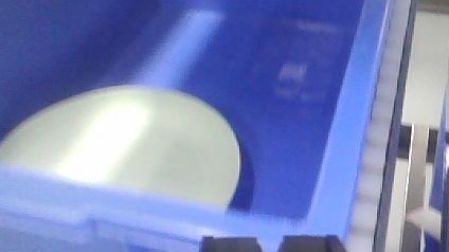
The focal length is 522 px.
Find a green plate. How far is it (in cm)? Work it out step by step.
Position in the image: (118, 148)
Edge pixels: (28, 118), (240, 157)
Apparent size = √((240 − 28)² + (157 − 118)²) = 216 px
Actual size ≈ 20.5 cm
Depth = focal length × actual size / apparent size = 522 × 20.5 / 216 = 49.5 cm
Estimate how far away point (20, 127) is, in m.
0.489
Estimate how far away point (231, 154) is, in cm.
48.1
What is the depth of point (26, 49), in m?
0.503
